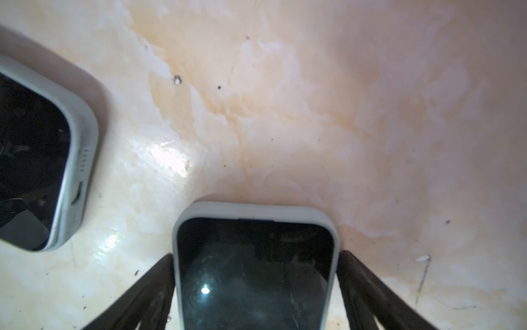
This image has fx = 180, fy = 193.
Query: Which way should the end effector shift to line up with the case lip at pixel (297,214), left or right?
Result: Going by the photo, right.
